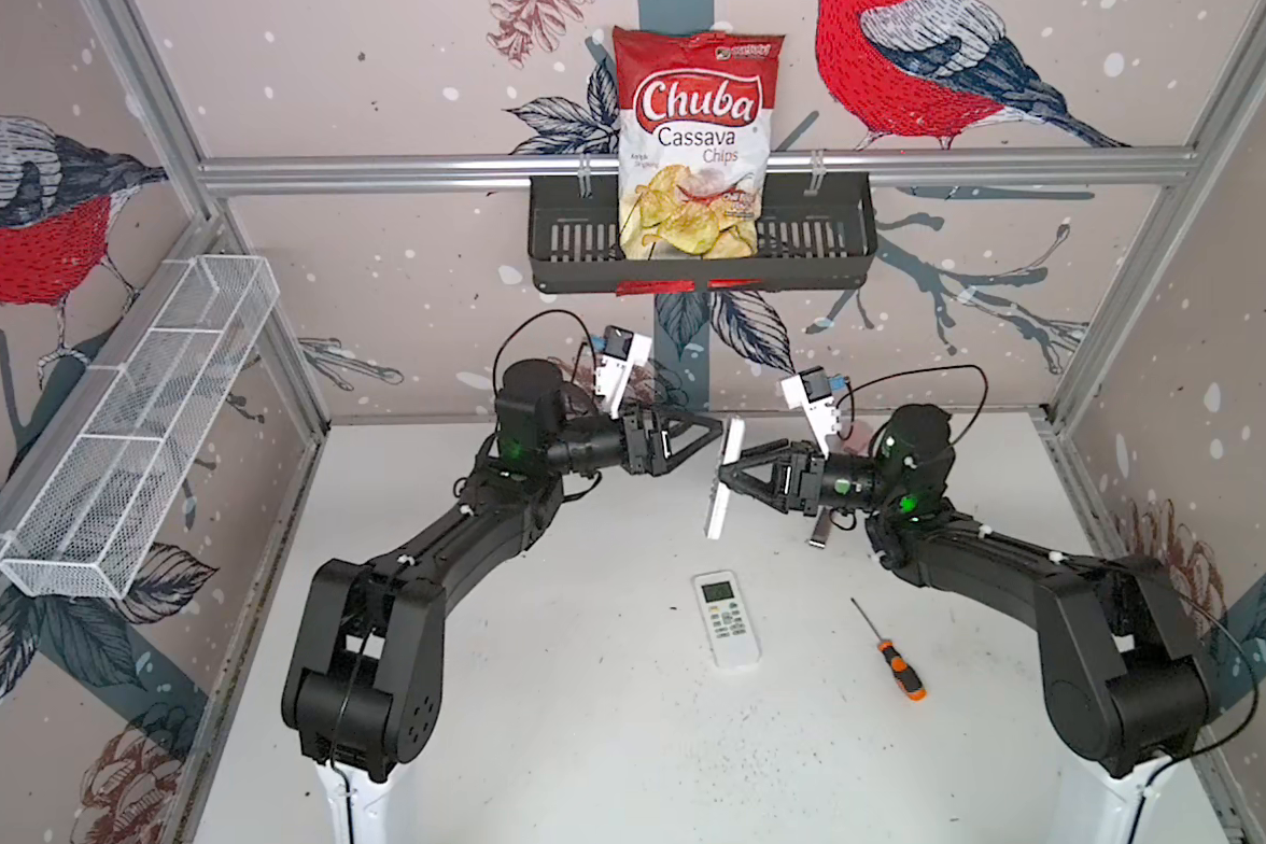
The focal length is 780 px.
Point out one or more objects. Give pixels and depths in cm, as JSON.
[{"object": "orange black screwdriver", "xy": [906, 680], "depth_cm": 93.2}, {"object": "white mesh wire tray", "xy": [87, 535], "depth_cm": 70.9}, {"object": "black wire basket shelf", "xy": [819, 233], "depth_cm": 96.5}, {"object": "red cassava chips bag", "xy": [695, 111], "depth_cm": 84.3}]
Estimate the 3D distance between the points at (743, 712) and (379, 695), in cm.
50.6
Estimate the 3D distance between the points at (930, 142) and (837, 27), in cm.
18.7
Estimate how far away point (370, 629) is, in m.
0.576
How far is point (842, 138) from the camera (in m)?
0.953
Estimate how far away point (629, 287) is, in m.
0.920
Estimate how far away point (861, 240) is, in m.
0.941
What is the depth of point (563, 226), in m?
0.965
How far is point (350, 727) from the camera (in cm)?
52.8
